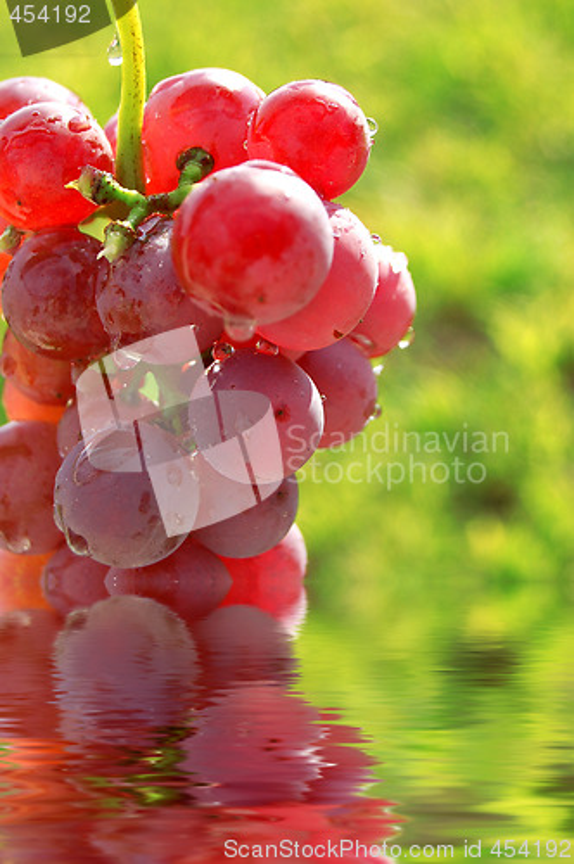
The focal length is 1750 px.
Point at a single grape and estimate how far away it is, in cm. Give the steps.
Location: (253, 242)
Edge pixels: (187, 197), (318, 287)
Span in pixels = sqrt((318 - 187)^2 + (287 - 197)^2) = 159 px
Physical span: about 2.1 cm
Distance from the camera = focal length * physical span / span in pixels = 1750 * 2.1 / 159 = 23.1 cm
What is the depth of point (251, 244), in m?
0.23
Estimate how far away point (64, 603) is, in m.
0.29
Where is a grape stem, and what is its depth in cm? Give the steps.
Location: (139, 201)
Edge pixels: (94, 203), (211, 166)
Span in pixels = sqrt((211 - 94)^2 + (203 - 166)^2) = 123 px
Physical span: about 1.8 cm
Distance from the camera = focal length * physical span / span in pixels = 1750 * 1.8 / 123 = 25.6 cm
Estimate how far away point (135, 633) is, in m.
0.27
